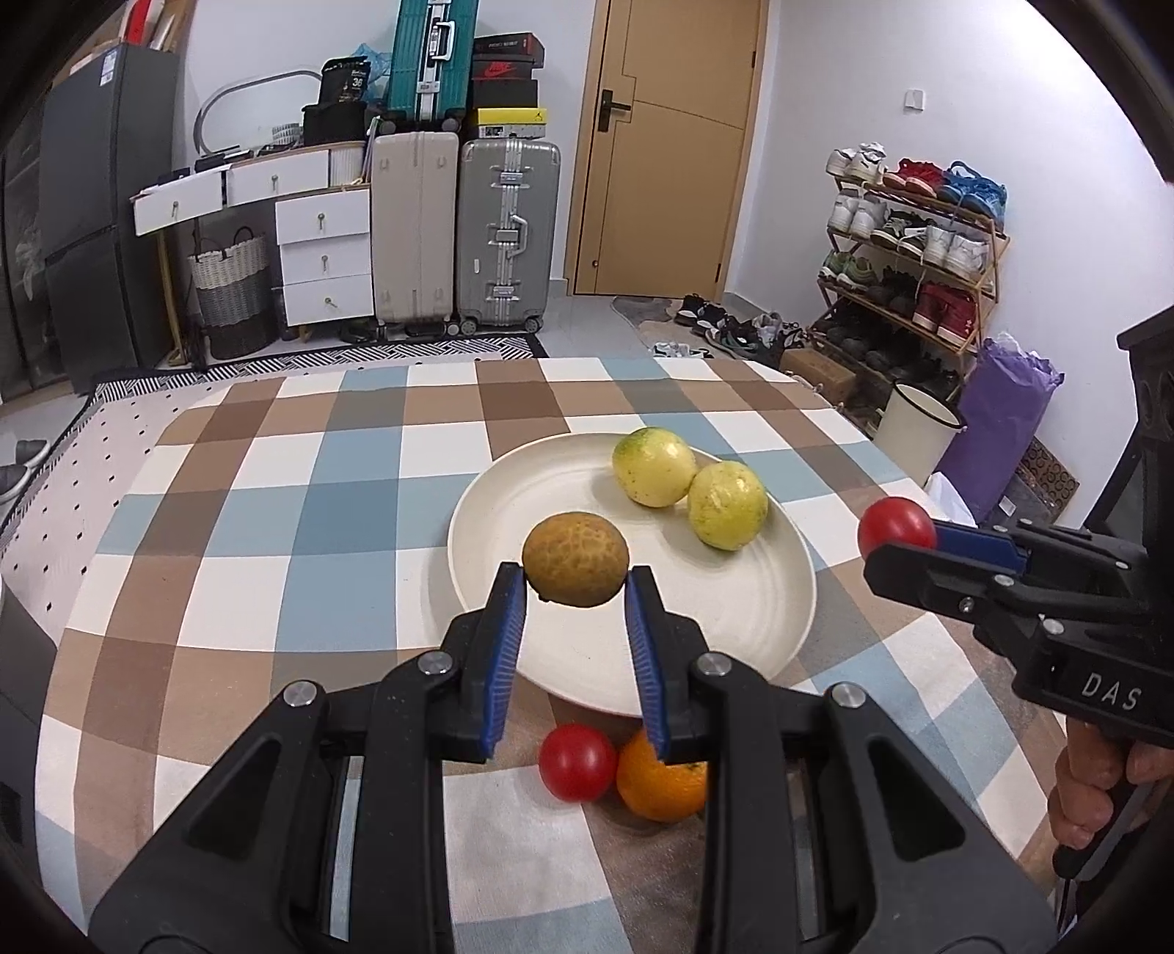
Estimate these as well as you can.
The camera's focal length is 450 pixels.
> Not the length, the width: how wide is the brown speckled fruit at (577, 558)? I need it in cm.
Something like 3 centimeters.
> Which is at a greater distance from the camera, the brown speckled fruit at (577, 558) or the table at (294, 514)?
The table.
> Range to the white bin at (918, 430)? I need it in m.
Roughly 1.16 meters from the viewpoint.
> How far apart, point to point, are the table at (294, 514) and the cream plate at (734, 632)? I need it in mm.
Best guess: 321 millimeters.
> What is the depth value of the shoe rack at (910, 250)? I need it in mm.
The depth is 1244 millimeters.
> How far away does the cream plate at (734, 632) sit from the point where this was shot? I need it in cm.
Estimated at 26 centimeters.
